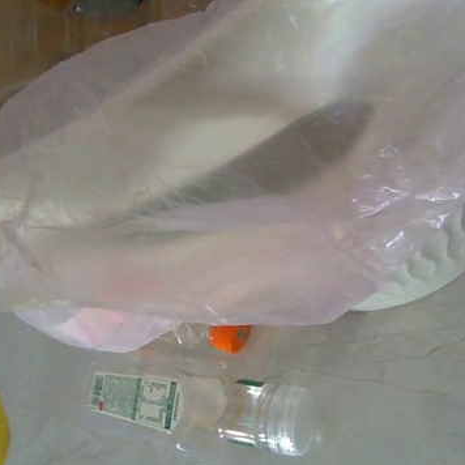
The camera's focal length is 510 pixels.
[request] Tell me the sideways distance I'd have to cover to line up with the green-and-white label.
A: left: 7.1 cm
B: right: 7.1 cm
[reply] A: left: 7.1 cm
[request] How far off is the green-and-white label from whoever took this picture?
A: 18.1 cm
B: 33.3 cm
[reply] B: 33.3 cm
